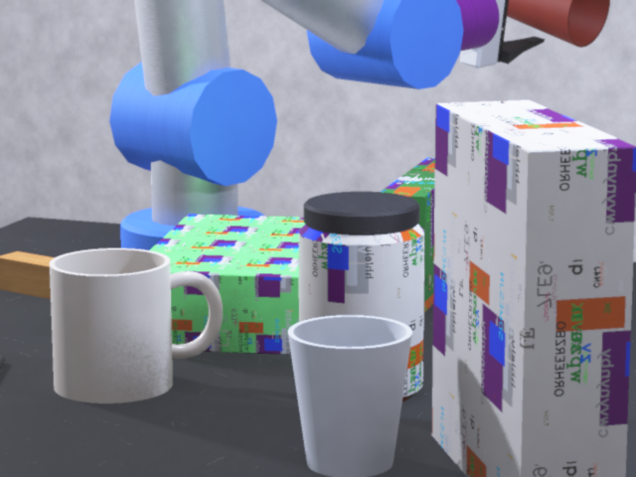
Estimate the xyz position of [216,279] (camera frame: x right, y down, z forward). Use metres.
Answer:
(-0.074, 0.030, 1.323)

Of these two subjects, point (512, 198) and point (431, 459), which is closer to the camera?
point (512, 198)

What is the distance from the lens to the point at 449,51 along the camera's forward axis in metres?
1.72

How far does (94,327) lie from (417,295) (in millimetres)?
215

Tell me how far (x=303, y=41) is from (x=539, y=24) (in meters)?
2.21

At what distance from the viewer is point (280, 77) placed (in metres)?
4.15

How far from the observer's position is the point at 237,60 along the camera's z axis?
420.2 centimetres

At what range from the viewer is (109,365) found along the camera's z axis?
121.1cm

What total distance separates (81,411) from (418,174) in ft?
1.39

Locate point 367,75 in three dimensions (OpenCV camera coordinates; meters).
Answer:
(0.046, -0.154, 1.717)

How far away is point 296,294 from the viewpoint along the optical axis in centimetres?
131.7

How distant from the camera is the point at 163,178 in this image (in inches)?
62.76

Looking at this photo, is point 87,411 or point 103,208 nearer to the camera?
point 87,411

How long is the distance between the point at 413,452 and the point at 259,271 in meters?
0.26

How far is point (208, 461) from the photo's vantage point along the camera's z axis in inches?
43.44

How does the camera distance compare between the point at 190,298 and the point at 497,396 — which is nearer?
the point at 497,396

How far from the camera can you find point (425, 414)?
46.87 inches
